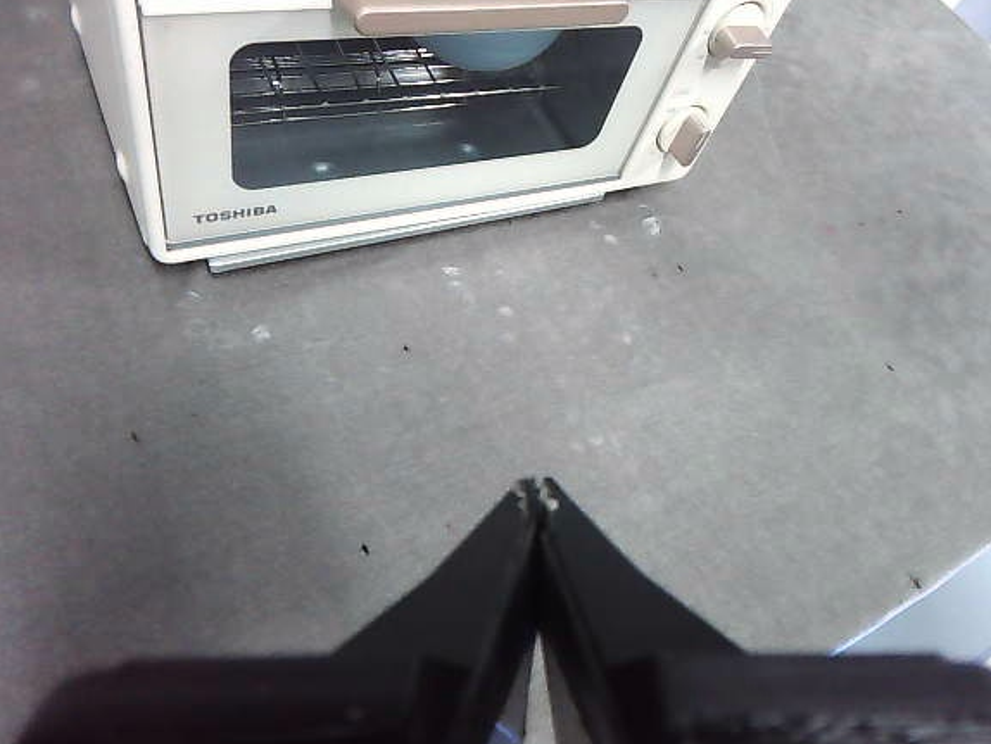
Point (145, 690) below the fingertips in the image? Yes.
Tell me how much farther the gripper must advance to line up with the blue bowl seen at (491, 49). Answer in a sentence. Counting only the direction the gripper points, the blue bowl seen at (491, 49) is ahead of the jaw tips by 32.7 cm.
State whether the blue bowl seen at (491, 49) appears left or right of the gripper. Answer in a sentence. Compared with the jaws, the blue bowl seen at (491, 49) is off to the left.
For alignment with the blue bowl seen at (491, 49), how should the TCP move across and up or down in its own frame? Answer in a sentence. The in-plane displacement from the gripper axis to the blue bowl seen at (491, 49) amounts to 2.4 cm left and 7.3 cm up.
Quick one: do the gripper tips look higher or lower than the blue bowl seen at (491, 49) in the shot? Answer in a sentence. In the shot, the gripper tips appear lower than the blue bowl seen at (491, 49).
